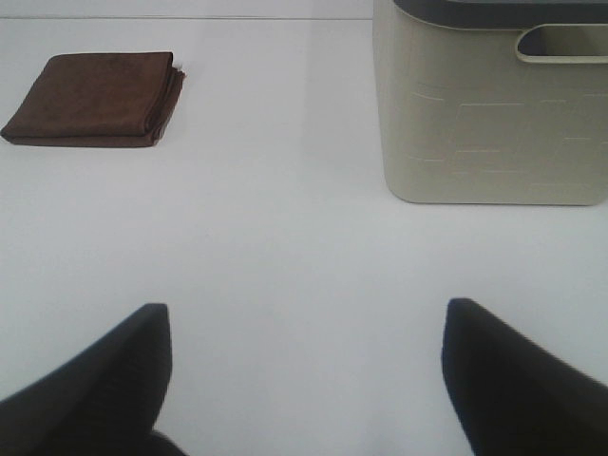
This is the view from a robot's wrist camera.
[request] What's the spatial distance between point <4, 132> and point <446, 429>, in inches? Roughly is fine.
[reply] 21 in
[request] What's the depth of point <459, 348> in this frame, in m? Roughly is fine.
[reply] 0.11 m
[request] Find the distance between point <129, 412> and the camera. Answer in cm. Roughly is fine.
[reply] 9 cm
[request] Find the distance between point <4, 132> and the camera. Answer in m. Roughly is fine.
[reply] 0.53 m
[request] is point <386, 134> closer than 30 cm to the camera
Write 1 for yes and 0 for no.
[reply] 0
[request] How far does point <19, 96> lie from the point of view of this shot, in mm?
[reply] 600 mm
